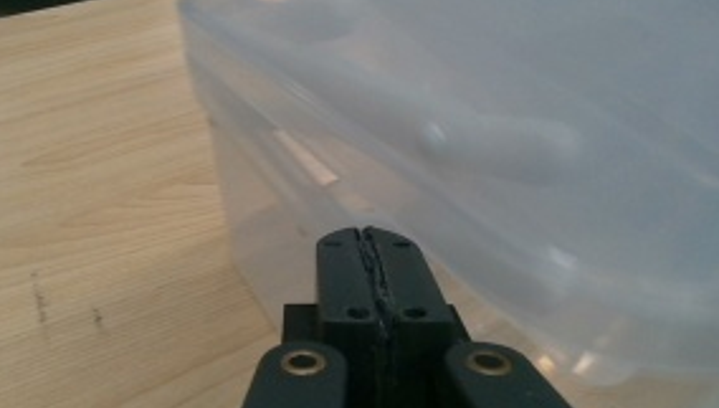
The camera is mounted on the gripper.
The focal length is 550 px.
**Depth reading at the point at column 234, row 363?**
21.2 cm.

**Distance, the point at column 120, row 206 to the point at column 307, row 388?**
23.2 cm.

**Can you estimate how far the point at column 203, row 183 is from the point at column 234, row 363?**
10.8 cm.

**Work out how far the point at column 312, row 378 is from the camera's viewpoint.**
6.8 cm.

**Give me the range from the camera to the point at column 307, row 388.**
6.6 cm.

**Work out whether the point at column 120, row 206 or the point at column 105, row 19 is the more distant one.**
The point at column 105, row 19.

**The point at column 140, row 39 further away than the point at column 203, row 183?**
Yep.

